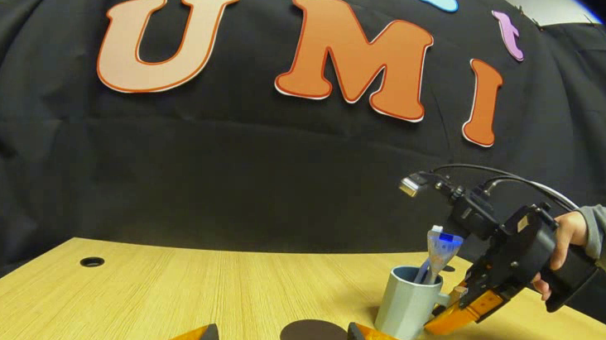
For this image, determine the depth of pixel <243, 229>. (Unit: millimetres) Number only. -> 552
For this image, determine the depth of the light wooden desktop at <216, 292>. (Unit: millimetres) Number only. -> 372
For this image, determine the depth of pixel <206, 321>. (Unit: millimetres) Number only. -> 283
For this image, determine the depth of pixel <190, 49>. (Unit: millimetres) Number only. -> 444
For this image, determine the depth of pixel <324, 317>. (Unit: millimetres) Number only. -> 346
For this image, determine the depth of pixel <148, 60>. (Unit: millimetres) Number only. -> 425
